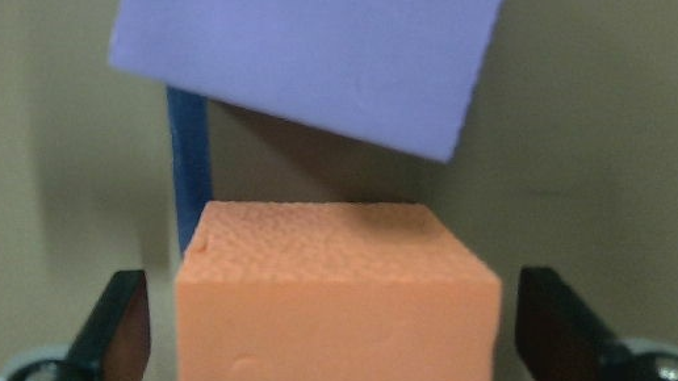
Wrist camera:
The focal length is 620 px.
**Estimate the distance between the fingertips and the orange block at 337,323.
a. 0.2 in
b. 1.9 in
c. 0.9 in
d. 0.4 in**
b

